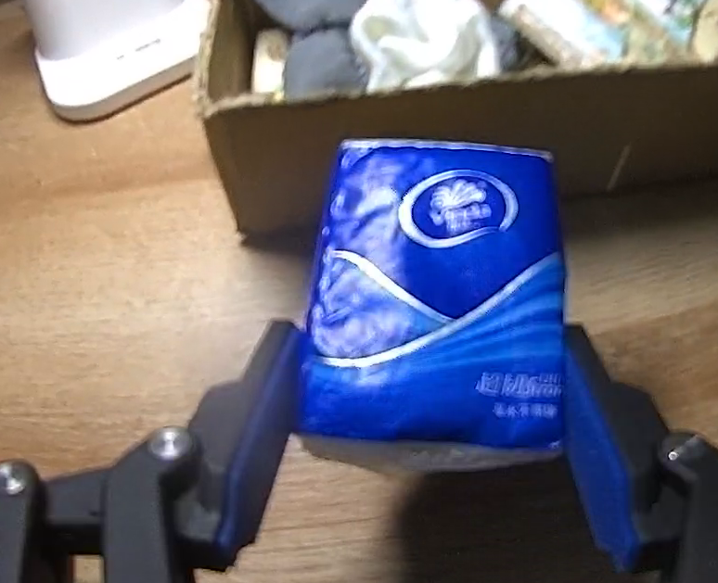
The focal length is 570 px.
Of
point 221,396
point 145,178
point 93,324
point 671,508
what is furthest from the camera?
point 145,178

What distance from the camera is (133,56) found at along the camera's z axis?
0.260 metres

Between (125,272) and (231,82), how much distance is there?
8.3cm

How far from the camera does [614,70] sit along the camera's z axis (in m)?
0.152

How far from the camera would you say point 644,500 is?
6.9 cm

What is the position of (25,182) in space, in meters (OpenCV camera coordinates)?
(-0.161, -0.045, 0.236)

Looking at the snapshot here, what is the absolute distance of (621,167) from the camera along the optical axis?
197 mm

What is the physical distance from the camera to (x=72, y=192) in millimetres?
231

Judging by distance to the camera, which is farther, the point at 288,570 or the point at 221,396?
the point at 288,570

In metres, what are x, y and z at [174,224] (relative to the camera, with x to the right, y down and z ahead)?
(-0.074, -0.025, 0.220)

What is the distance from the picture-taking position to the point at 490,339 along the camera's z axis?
11.1 cm

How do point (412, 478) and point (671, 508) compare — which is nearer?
point (671, 508)

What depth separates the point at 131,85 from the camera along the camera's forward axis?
24.9 centimetres

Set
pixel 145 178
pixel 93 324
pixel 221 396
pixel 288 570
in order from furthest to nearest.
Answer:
pixel 145 178 > pixel 93 324 > pixel 288 570 > pixel 221 396

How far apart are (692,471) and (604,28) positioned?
0.174 m

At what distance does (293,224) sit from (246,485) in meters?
0.135

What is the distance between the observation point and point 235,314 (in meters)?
0.199

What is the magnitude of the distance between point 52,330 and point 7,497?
0.144m

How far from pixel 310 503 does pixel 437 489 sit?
0.038 m

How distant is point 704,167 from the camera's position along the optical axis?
0.669ft

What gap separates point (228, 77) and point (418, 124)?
7.5cm

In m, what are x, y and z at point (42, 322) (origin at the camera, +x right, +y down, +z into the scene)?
(-0.124, 0.016, 0.198)
